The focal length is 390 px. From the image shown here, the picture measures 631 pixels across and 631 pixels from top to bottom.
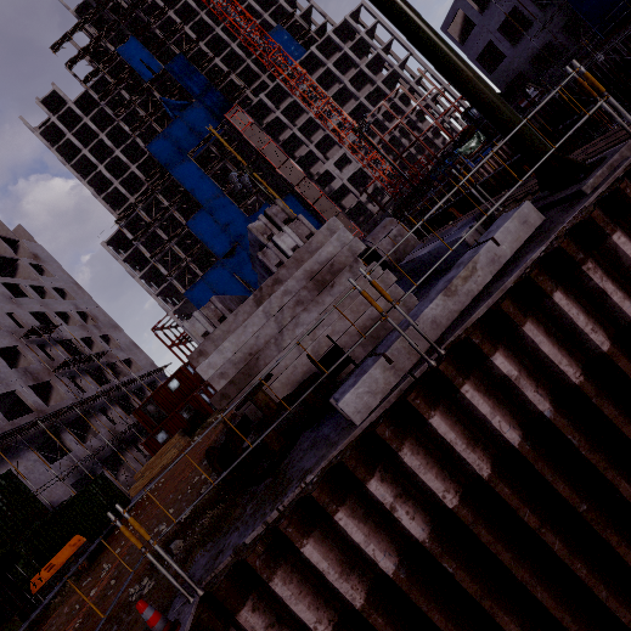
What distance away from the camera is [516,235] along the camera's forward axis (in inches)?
221

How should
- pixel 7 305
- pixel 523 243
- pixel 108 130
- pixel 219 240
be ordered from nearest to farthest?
pixel 523 243, pixel 7 305, pixel 219 240, pixel 108 130

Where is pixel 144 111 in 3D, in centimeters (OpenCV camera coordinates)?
(-3168, -3784, 6912)

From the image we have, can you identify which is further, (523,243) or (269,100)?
(269,100)

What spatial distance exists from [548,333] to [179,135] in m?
72.8

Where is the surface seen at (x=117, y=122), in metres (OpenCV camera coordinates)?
(-35.15, -34.39, 66.32)

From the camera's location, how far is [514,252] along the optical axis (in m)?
5.57

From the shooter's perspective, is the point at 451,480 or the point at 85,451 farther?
the point at 85,451

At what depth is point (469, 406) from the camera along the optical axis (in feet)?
14.9

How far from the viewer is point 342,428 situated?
17.4 ft

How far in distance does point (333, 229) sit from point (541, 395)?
181 inches

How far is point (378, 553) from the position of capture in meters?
4.46

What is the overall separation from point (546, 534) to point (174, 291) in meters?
71.6

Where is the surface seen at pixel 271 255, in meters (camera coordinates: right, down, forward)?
(-0.87, -1.19, 7.58)

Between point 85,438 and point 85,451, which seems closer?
point 85,451

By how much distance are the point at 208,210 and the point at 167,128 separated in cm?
1780

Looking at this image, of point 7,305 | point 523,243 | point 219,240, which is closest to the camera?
point 523,243

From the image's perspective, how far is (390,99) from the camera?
64.8m

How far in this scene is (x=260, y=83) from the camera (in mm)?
68054

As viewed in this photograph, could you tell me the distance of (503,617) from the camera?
4.54 meters

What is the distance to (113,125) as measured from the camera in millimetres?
66274

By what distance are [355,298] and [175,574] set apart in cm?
535

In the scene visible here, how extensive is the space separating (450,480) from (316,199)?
207 feet
